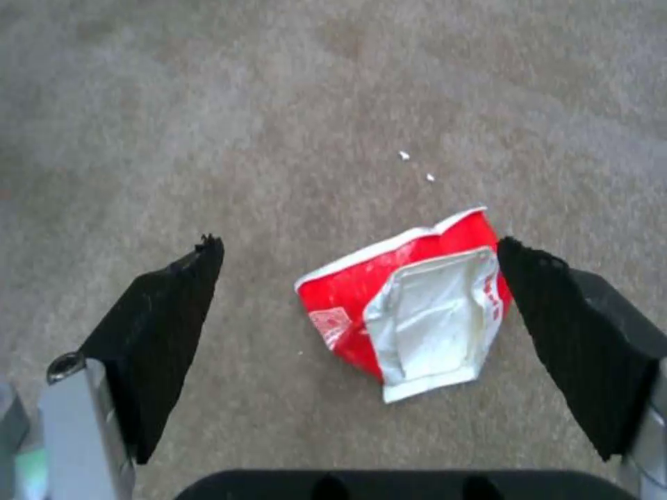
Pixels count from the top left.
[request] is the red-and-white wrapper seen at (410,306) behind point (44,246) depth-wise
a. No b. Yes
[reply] a.
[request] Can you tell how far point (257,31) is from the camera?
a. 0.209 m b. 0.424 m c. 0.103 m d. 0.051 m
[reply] b.
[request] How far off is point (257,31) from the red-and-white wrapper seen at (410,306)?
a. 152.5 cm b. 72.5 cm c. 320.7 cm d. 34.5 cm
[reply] d.
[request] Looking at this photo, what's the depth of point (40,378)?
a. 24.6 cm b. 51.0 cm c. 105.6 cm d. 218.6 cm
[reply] a.
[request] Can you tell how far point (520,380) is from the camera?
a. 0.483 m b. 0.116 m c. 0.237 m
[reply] c.
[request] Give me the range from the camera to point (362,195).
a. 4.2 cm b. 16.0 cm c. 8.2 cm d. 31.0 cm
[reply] d.
